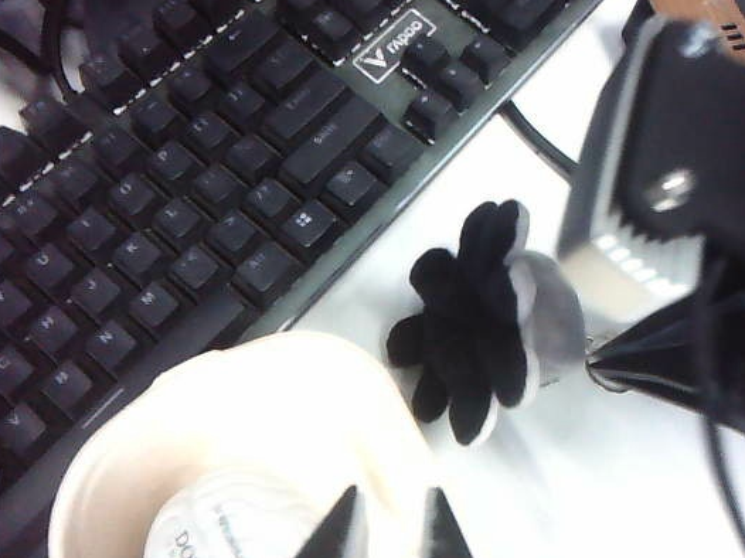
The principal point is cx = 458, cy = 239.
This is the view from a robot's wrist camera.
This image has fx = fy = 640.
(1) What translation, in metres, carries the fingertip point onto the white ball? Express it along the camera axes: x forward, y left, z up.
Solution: (0.106, 0.060, -0.050)
